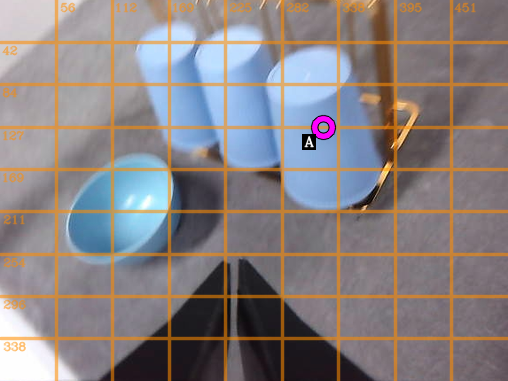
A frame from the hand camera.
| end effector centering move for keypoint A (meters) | 0.060 to the right, then 0.008 up |
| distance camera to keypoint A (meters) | 0.265 |
